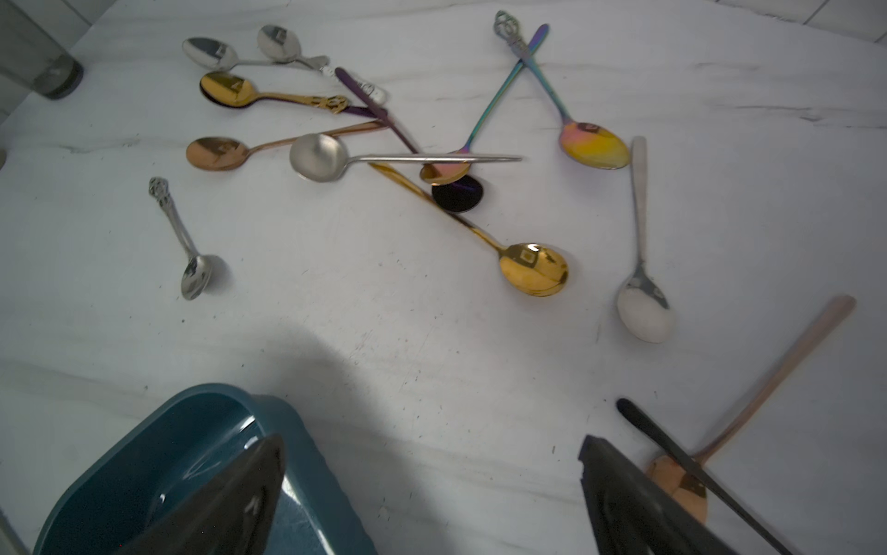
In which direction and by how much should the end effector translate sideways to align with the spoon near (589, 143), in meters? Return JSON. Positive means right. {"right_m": 0.130}
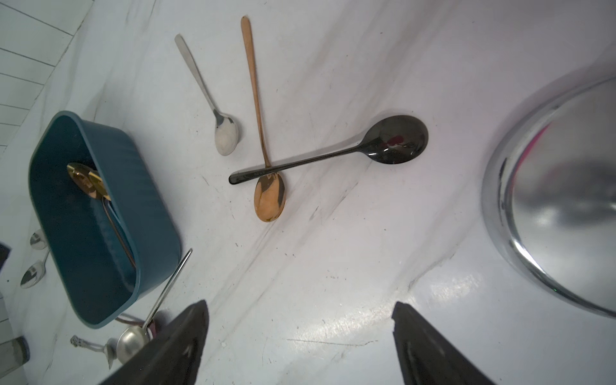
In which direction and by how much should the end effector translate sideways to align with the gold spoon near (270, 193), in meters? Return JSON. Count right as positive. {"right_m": -0.031}
